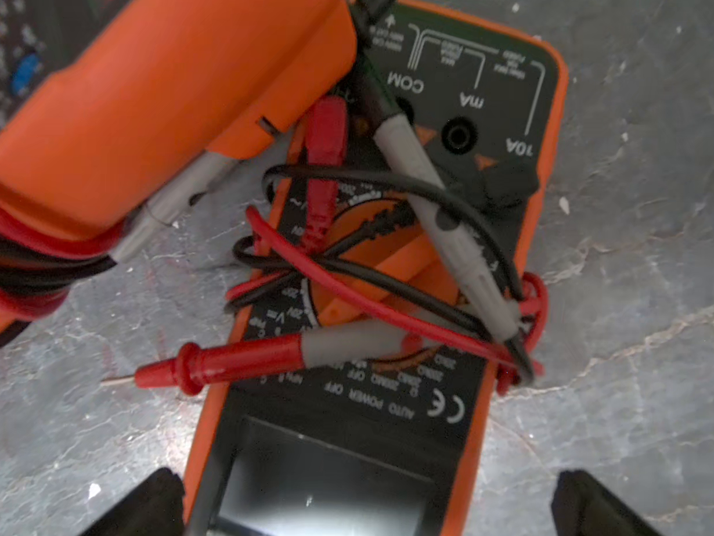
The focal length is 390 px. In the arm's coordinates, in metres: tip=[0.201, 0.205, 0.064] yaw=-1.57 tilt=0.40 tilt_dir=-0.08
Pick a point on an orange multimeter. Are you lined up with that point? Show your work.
Orange multimeter: pixel (334, 457)
Spot straight below the gripper: (378, 454)
Gap right in the picture ≈ -0.013 m
Gap up in the picture ≈ -0.002 m
Picture right, in the arm's axes = (cos(yaw), sin(yaw)) = (cos(-1.57), sin(-1.57)) = (0.001, -1.000)
Picture up, in the arm's axes = (-sin(yaw), cos(yaw)) = (1.000, 0.001)
Move = gap right * picture right + gap up * picture up = -0.013 * (0.001, -1.000) + (-0.002) * (1.000, 0.001) = (-0.002, 0.013) m
Target = tip + move = (0.201, 0.205) + (-0.002, 0.013) = (0.199, 0.218) m
Distance to move = sqrt((-0.002)^2 + 0.013^2) = 0.013 m
Lined up (within 0.02 m)? 0.013 < 0.02, so yes
